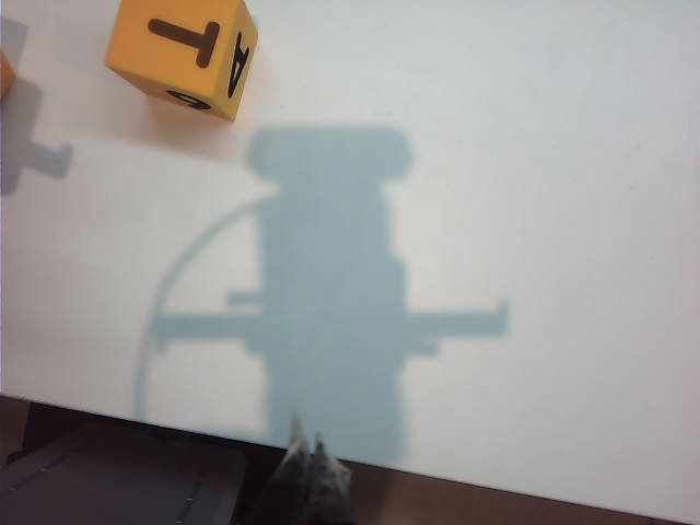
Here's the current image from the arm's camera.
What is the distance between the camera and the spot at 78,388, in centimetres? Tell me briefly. The depth of the spot at 78,388 is 28.3 cm.
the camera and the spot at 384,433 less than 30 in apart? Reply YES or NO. YES.
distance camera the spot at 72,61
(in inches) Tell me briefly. The spot at 72,61 has a depth from the camera of 10.8 in.
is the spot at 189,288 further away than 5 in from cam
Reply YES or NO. YES.
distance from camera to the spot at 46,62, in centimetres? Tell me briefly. From where the picture was taken, the spot at 46,62 is about 27.3 cm away.
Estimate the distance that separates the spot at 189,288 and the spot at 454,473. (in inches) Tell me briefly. Measured in 3D, the distance from the spot at 189,288 to the spot at 454,473 is 7.4 in.
